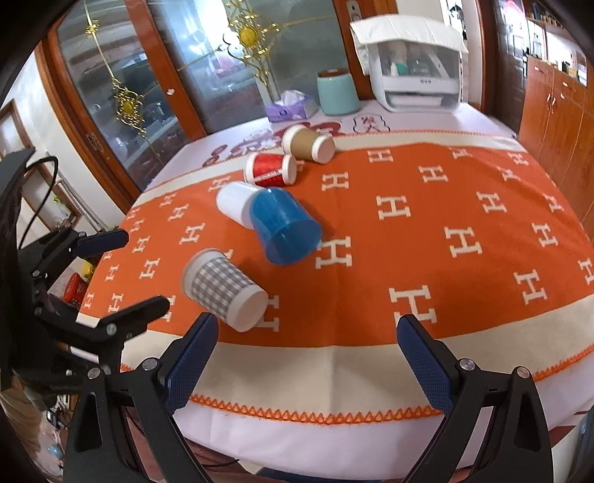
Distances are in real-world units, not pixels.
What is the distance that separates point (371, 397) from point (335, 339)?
73 mm

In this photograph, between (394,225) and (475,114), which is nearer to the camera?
(394,225)

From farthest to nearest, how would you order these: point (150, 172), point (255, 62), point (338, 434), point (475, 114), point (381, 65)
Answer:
1. point (150, 172)
2. point (255, 62)
3. point (475, 114)
4. point (381, 65)
5. point (338, 434)

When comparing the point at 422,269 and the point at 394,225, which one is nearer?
the point at 422,269

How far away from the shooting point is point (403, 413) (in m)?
0.16

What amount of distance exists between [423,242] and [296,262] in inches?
6.58

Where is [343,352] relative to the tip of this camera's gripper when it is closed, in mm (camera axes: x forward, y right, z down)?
(86, 36, 62)

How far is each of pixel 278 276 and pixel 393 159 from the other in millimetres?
303

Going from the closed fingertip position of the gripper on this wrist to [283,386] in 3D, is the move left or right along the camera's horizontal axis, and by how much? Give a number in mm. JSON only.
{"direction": "left", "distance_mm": 25}

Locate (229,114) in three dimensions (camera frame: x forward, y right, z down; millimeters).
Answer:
(743, -309, -557)

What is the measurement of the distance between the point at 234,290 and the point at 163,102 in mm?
1021

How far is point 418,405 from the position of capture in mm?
162

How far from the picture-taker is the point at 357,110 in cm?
58.0

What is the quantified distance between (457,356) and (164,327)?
1.255 feet

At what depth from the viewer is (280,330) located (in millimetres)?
245

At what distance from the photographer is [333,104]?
54.5cm

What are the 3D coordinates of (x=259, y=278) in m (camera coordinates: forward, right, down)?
(0.295, -0.062, 0.031)

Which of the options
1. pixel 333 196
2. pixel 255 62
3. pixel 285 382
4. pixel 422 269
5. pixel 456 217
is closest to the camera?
pixel 285 382

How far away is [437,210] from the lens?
0.29 meters

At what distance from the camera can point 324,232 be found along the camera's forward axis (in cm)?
31.5

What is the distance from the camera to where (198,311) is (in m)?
0.29

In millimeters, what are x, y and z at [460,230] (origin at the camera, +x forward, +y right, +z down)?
(260, 210, -34)

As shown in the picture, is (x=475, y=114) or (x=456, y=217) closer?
(x=456, y=217)

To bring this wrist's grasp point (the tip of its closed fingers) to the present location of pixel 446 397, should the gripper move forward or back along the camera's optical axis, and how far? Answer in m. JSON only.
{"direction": "back", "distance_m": 0.070}

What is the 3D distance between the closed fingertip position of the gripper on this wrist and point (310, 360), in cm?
11.4

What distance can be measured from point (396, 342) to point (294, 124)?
0.63 metres

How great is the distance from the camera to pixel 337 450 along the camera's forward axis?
0.508 feet
